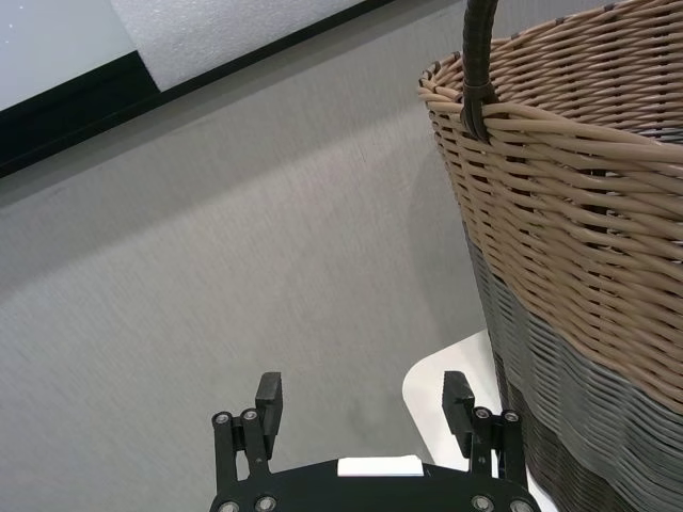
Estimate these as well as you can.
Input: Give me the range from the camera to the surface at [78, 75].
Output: It's 423 mm away.
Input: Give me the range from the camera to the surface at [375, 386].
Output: It's 716 mm away.
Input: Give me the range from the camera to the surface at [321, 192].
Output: It's 546 mm away.
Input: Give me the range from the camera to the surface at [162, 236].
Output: It's 529 mm away.
